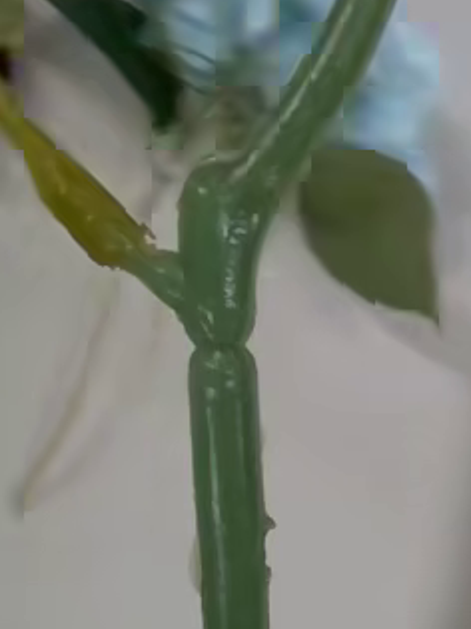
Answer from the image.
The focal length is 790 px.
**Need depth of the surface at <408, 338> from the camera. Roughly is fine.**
Approximately 0.34 m.

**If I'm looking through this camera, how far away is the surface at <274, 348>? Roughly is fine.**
0.35 m.

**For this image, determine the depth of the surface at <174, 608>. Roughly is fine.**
Looks like 0.35 m.

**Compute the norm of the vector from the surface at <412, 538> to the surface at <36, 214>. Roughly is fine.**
Approximately 0.23 m.

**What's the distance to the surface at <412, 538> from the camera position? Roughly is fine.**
The camera is 0.33 m from the surface at <412, 538>.

